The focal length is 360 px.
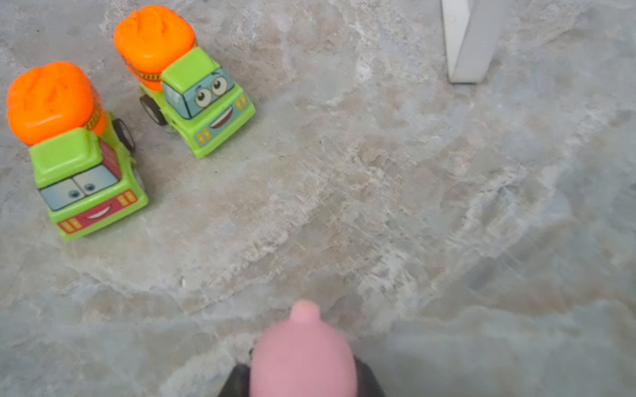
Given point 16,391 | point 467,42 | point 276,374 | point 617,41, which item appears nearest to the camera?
point 276,374

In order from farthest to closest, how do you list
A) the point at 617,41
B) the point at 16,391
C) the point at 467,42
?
the point at 617,41
the point at 467,42
the point at 16,391

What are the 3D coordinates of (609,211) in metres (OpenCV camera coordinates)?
(0.096, 0.004, 0.123)

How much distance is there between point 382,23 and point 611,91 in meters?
0.097

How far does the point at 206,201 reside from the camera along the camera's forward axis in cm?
13.1

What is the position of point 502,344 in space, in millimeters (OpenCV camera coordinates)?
(52, 39, 106)

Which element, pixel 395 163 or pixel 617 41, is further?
pixel 617 41

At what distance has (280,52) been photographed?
16.6 centimetres

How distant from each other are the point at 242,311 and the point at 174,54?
0.085 metres

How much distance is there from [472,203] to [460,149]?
0.070ft

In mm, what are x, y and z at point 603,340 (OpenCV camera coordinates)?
(79, 37, 106)

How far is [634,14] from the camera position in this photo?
16.5 centimetres

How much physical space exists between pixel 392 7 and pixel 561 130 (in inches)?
3.69

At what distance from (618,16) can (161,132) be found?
0.209 meters

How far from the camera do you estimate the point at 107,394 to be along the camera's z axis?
0.104 m

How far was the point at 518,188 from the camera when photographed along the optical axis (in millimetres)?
128

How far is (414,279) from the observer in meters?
0.115

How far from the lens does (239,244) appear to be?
123 millimetres

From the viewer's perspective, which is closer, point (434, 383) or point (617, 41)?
point (434, 383)

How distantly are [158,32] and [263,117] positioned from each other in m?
0.049

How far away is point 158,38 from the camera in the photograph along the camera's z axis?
0.120m

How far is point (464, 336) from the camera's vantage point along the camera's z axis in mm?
108

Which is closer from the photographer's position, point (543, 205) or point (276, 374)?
point (276, 374)
